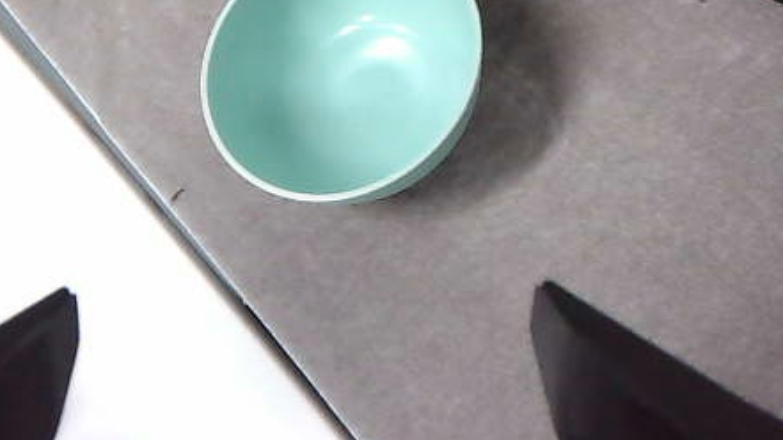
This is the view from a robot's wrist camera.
<question>How far is the fingertip position from the teal bowl at (343, 66)?</question>
<answer>25.9 cm</answer>
